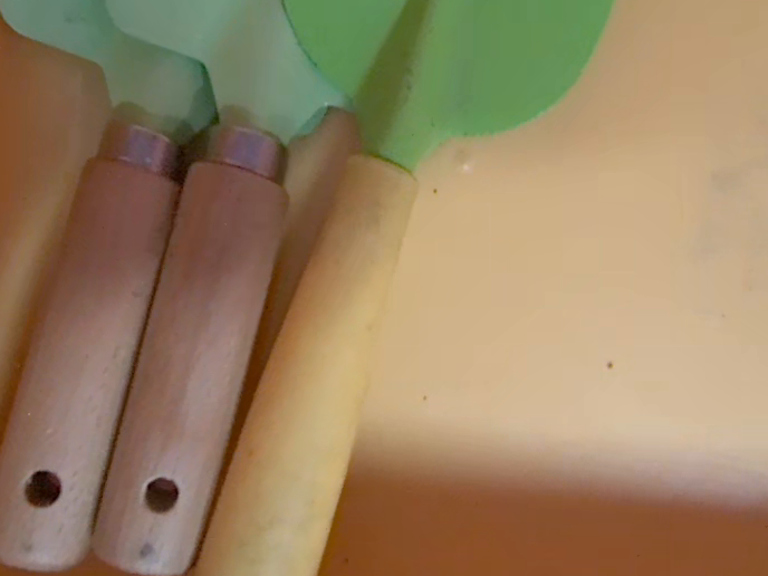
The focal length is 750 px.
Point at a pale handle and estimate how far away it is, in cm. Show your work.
Pixel: (261, 556)
Opposite edges: (253, 396), (356, 429)
Span in pixels = √((356 - 253)² + (429 - 396)²) = 108 px
Physical span ≈ 2.2 cm
Distance from the camera = focal length · physical span / span in pixels = 750 · 2.2 / 108 = 15.3 cm
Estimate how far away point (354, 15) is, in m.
0.157
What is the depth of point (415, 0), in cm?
15.6
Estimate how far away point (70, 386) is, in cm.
15.1
